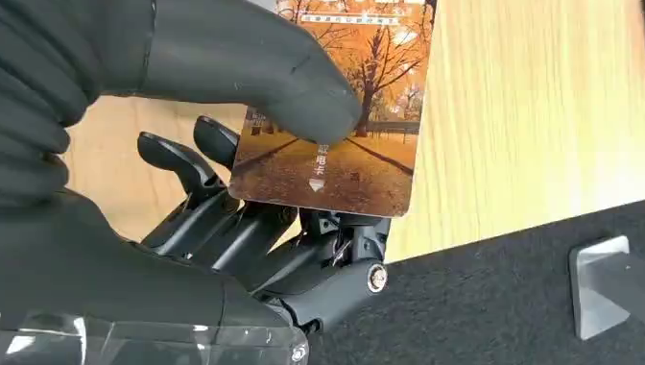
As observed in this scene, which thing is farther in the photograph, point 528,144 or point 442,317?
point 442,317

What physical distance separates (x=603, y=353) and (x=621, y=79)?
158.9 cm

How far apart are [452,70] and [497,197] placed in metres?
0.10

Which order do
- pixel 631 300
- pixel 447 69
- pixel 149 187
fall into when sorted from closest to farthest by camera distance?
pixel 149 187 → pixel 447 69 → pixel 631 300

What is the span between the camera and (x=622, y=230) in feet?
4.84

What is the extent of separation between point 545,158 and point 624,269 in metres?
1.27

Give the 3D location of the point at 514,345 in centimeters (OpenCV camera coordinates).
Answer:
(64.5, 54.6, 133.9)

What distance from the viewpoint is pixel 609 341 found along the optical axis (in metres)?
1.51

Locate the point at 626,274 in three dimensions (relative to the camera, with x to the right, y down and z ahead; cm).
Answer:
(95.5, 28.9, 122.9)

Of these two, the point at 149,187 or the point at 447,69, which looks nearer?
the point at 149,187

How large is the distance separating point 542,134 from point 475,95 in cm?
7.4

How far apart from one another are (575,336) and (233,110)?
1.66 m

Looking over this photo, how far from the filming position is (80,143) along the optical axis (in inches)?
7.91

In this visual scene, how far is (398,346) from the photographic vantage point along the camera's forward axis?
1.18 meters

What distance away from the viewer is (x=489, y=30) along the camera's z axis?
0.960 feet

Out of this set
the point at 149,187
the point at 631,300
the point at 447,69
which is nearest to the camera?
the point at 149,187

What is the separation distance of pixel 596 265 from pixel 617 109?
48.99 inches

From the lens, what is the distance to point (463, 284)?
1.25m

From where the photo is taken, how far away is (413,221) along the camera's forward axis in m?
0.26

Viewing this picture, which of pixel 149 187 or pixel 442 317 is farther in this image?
pixel 442 317

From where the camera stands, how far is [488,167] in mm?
289

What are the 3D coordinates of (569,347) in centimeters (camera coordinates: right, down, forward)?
(89.6, 59.8, 143.0)

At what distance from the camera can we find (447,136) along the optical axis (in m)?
0.28
